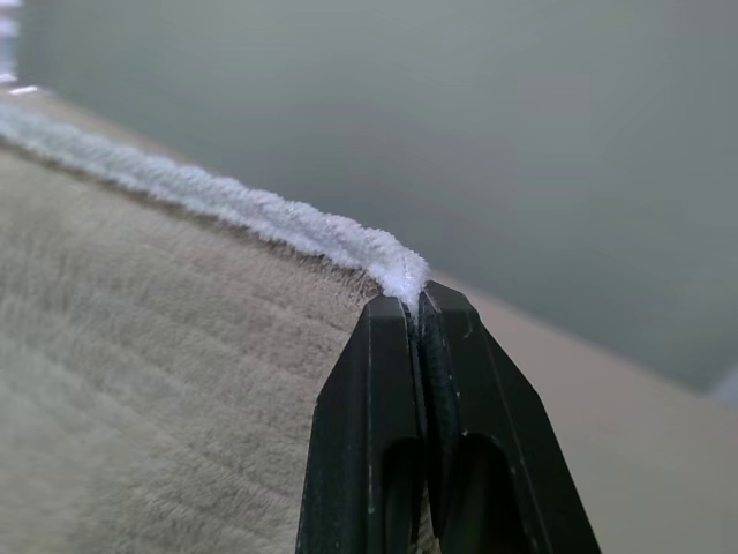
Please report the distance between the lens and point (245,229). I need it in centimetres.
10.7 cm
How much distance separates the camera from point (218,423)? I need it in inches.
3.8 in
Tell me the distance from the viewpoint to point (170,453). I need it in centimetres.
9.8 cm
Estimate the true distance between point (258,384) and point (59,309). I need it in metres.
0.057 m
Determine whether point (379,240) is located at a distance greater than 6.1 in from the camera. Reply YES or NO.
NO
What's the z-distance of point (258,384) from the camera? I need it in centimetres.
10.1 cm
